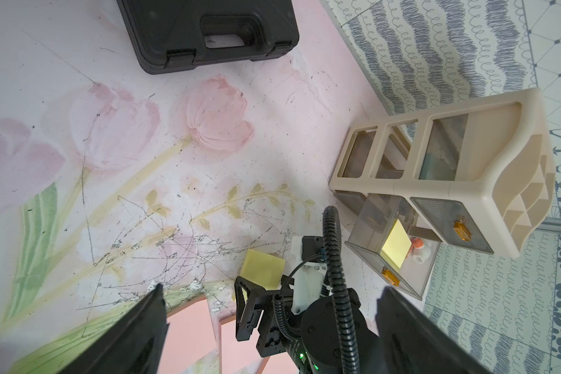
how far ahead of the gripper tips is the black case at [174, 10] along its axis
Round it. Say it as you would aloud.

Twenty-four centimetres.

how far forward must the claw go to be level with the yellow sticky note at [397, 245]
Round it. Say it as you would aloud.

Twenty-six centimetres.

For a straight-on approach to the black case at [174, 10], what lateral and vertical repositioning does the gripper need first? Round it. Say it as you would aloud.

Left eleven centimetres, up twelve centimetres.

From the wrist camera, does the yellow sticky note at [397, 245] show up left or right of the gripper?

Right.

